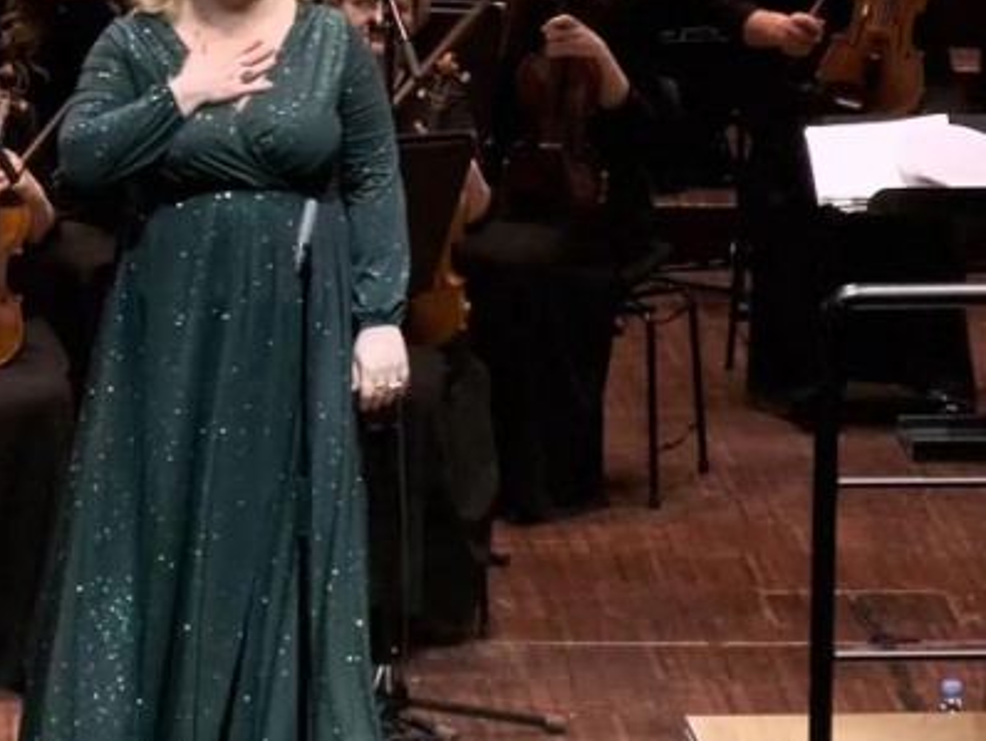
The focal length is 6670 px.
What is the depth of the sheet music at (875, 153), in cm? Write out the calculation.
Opposite edges: (803, 136), (948, 124)
Actual size ~ 20.4 cm
Apparent size = sqrt((948 - 803)**2 + (136 - 124)**2) = 145 px
Depth = focal length * actual size / apparent size = 6670 * 20.4 / 145 = 938.4 cm
